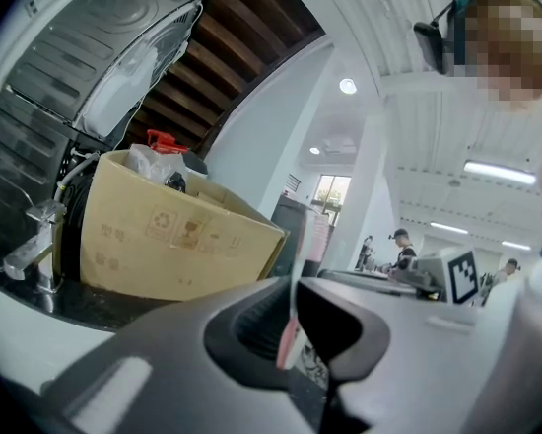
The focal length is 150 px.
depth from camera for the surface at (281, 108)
Its depth is about 0.93 m.
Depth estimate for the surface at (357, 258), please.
1.23 m from the camera.
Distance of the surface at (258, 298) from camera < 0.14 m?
yep
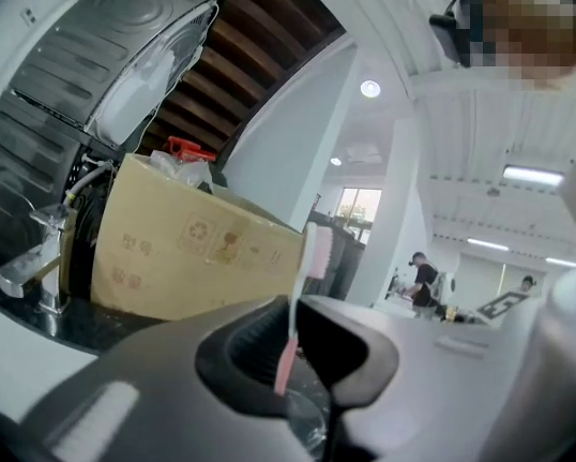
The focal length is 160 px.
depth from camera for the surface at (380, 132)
Its depth is about 1.64 m.
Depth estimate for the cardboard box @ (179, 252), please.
0.26 m from the camera.
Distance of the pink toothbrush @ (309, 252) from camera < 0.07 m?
nope
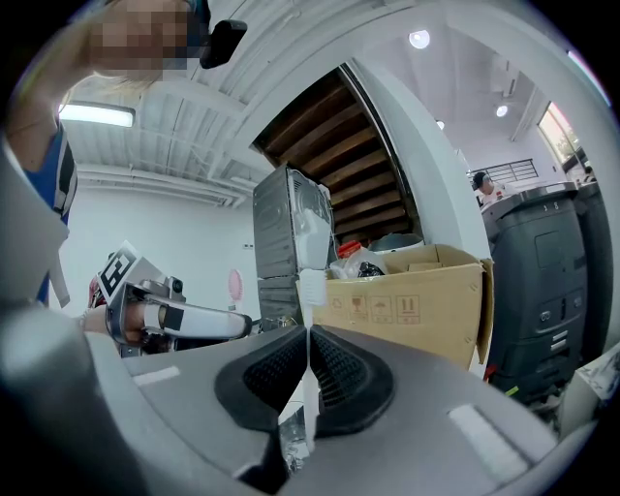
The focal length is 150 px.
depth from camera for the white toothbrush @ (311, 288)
Its depth is about 0.11 m.
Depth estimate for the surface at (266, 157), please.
1.66 m from the camera.
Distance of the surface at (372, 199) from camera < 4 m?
yep
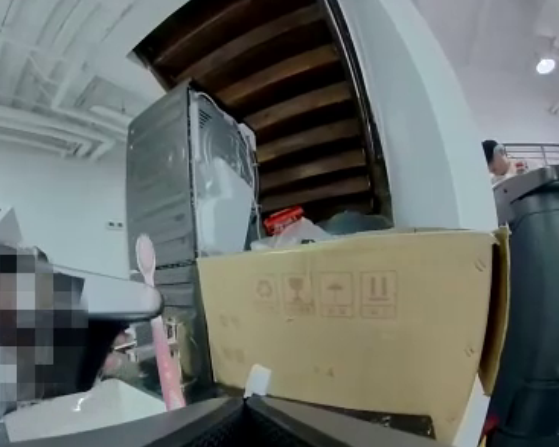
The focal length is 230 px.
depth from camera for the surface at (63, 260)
Its depth is about 1.70 m.
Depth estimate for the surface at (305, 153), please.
2.06 m from the camera.
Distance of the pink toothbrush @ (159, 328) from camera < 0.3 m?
yep
